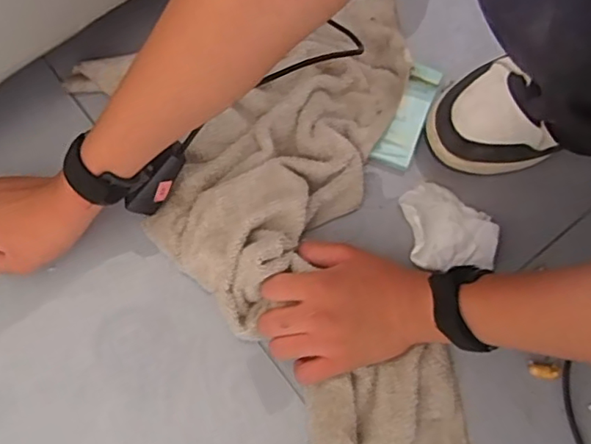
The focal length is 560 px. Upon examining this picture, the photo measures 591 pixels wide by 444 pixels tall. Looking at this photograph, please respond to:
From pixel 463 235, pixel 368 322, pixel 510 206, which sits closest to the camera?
pixel 368 322

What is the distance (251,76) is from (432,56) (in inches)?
11.71

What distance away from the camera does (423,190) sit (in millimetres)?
538

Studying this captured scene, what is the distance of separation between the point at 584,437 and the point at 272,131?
1.254 ft

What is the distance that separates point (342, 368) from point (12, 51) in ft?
1.23

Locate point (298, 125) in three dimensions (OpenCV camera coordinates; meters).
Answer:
(0.003, -0.092, 0.529)

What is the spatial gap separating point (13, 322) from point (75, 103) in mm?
222

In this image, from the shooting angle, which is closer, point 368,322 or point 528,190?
point 368,322

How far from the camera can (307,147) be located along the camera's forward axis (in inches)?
20.43

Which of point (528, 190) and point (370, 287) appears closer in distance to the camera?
point (370, 287)

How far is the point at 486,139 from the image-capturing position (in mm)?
503

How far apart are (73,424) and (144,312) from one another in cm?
10.9

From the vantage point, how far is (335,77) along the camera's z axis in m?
0.55

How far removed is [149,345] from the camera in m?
0.49

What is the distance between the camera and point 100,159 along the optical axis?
0.41m

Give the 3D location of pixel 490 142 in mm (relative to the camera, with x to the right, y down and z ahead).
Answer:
(173, -71, 504)

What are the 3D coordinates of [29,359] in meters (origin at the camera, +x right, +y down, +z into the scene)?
(-0.233, 0.121, 0.480)

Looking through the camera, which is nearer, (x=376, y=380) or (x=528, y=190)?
(x=376, y=380)

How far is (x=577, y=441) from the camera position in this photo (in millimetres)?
485

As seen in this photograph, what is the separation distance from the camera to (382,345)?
1.522 feet

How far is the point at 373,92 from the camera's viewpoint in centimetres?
55.3

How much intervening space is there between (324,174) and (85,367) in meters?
0.27

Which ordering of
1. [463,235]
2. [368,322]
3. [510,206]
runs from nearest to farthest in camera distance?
[368,322] → [463,235] → [510,206]
